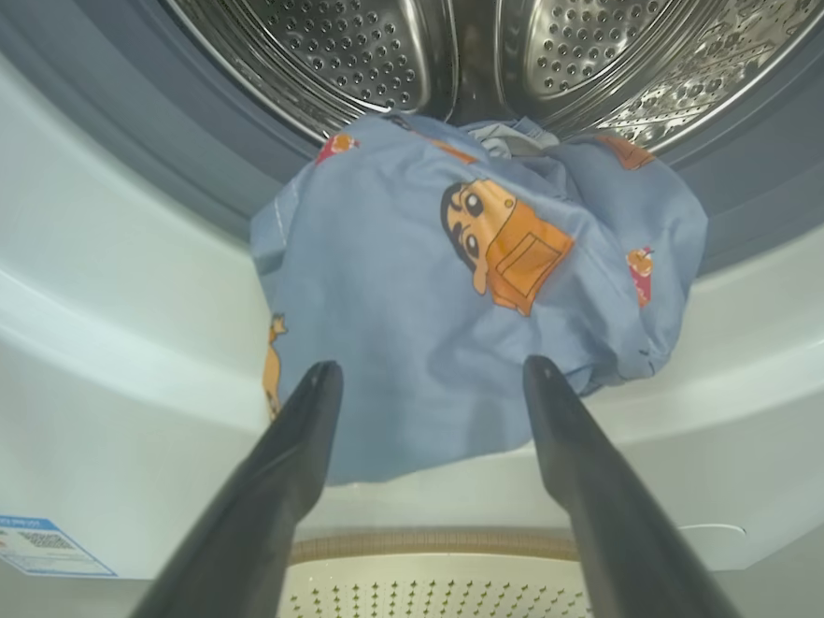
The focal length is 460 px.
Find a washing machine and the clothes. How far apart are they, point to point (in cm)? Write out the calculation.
Washing machine: pixel (782, 357), depth ≈ 20.2 cm
Clothes: pixel (464, 300), depth ≈ 13.1 cm
Difference in the image plane ≈ 14.7 cm
Depth difference = 20.2 - 13.1 = 7.1 cm
Straight-line distance = sqrt(difference in the image plane^2 + depth difference^2) = sqrt(14.7^2 + 7.1^2) = 16.3 cm
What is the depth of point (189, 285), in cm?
17.2
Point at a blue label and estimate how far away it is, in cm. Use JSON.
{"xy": [26, 542], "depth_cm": 28.8}
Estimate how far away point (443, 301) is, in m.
0.127
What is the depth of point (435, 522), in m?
0.277
